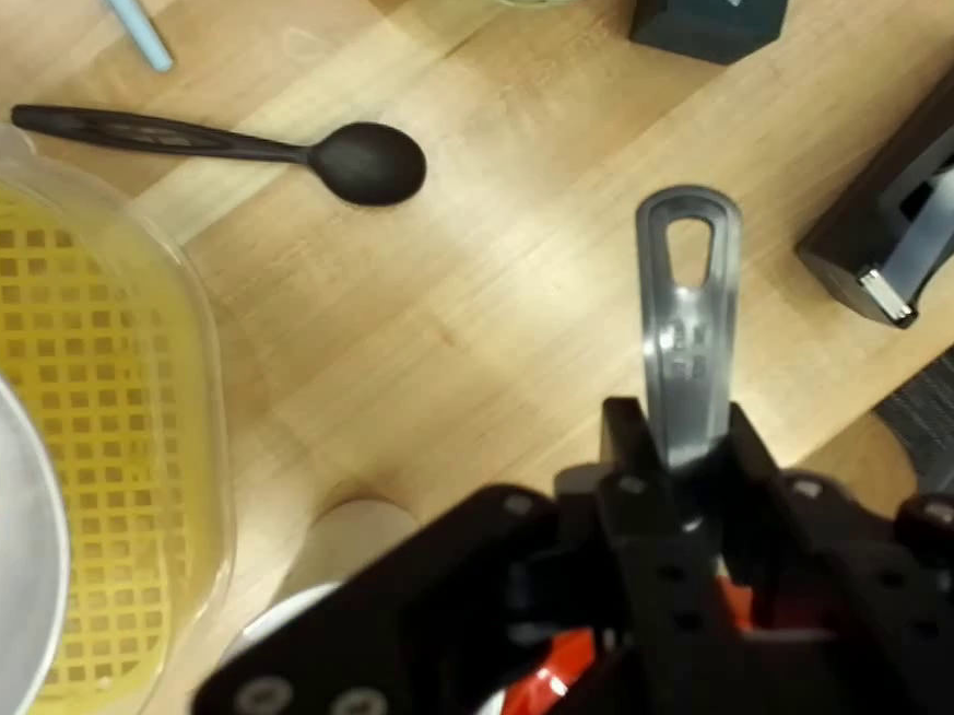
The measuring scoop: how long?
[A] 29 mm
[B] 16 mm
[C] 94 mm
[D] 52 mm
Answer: D
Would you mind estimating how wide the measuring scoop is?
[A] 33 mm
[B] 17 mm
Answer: B
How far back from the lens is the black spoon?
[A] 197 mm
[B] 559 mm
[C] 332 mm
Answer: C
